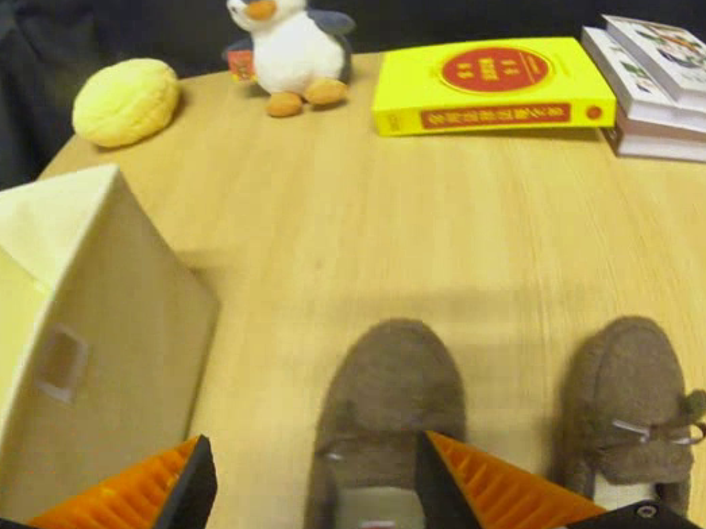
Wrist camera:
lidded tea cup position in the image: Not in the image.
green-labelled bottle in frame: 0.
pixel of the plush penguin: (289, 45)
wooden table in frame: 1.
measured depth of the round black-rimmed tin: Round black-rimmed tin not visible.
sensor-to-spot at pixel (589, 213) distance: 36.8 cm.
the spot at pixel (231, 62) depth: 53.4 cm.
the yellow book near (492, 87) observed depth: 42.9 cm.
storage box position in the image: (37, 347)
